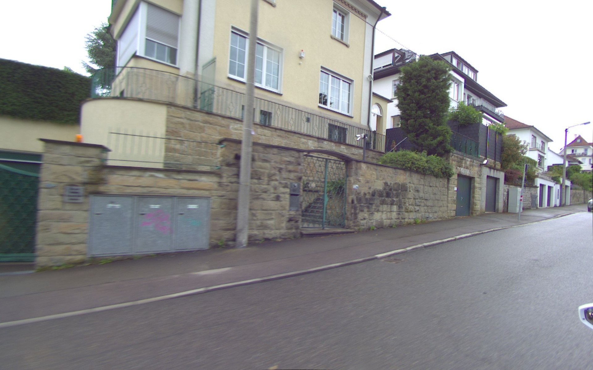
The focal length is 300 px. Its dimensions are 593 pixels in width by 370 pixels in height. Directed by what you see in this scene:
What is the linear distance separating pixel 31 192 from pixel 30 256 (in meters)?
1.29

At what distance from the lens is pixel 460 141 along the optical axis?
646 inches

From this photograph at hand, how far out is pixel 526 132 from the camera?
1833 inches

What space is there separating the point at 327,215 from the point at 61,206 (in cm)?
704

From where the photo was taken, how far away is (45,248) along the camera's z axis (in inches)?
228

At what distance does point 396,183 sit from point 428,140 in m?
3.84

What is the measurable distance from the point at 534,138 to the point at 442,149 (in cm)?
4726

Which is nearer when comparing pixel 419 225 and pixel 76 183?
pixel 76 183

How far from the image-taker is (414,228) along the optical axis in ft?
35.9

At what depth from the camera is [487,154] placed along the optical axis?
1945 centimetres

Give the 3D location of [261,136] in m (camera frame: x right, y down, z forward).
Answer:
(-1.47, -1.91, 11.85)

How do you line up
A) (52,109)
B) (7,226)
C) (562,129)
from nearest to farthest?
1. (7,226)
2. (52,109)
3. (562,129)

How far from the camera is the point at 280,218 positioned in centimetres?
847

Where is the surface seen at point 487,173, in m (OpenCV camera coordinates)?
(12.18, -0.85, 19.58)

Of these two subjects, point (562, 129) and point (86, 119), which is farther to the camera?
point (562, 129)

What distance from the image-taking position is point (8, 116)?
9.29 m

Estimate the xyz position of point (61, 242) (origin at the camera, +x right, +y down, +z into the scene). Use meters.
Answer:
(-4.64, 1.03, 5.93)

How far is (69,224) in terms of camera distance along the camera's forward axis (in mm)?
5980

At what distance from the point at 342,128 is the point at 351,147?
1.07 m

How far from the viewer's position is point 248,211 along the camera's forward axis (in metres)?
7.82

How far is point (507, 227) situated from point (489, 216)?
4100 millimetres

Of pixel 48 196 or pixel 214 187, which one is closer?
pixel 48 196

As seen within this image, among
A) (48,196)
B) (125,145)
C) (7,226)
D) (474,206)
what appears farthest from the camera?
(474,206)
